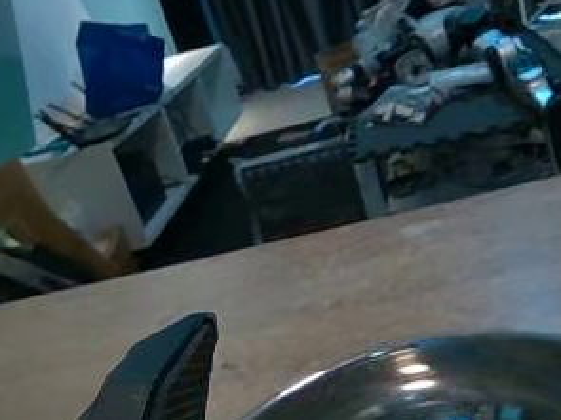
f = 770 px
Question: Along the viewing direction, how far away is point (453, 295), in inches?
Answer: 15.6 inches

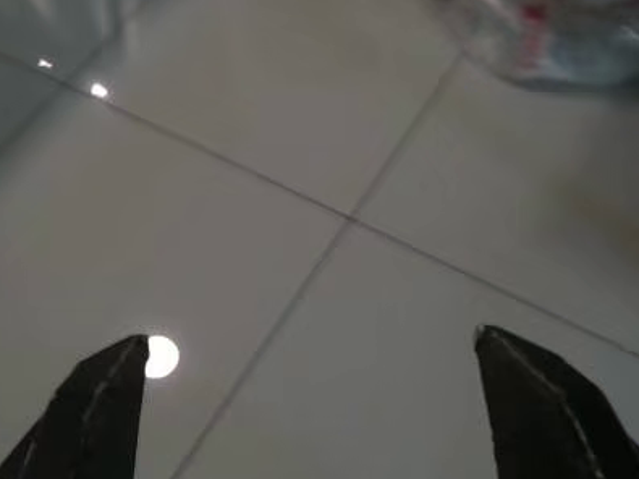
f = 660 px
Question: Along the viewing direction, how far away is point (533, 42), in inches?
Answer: 39.6 inches

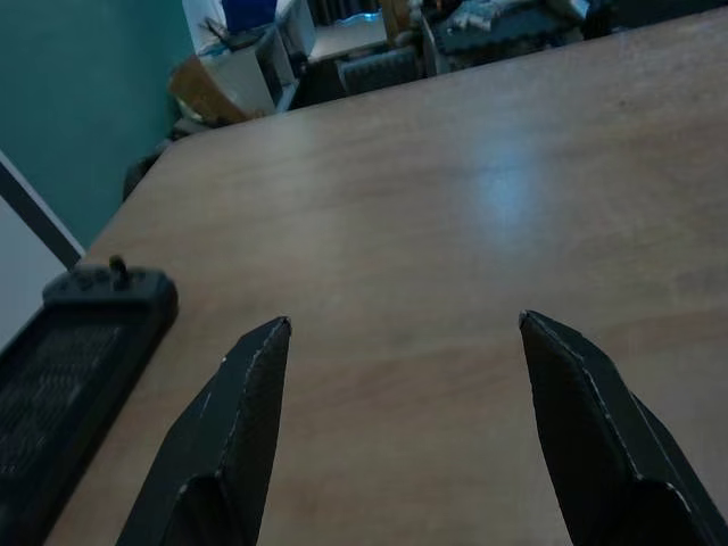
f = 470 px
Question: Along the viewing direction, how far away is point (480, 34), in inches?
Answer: 56.5 inches

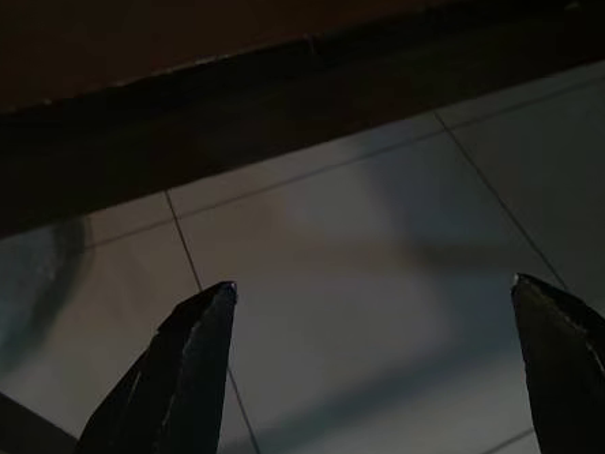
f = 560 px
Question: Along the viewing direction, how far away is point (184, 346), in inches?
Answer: 3.4 inches

